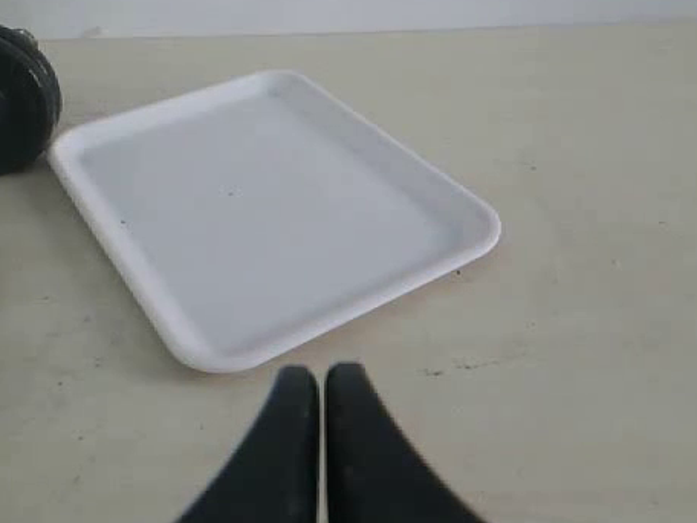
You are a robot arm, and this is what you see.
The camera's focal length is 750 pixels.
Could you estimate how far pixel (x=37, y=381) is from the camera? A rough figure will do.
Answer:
35 centimeters
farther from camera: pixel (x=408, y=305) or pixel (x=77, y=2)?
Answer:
pixel (x=77, y=2)
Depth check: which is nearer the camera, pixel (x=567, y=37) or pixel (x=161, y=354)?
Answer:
pixel (x=161, y=354)
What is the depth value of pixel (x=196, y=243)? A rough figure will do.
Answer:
42 centimeters
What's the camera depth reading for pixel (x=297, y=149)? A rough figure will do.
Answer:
50 centimeters
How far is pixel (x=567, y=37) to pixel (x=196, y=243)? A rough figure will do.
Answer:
38 centimeters
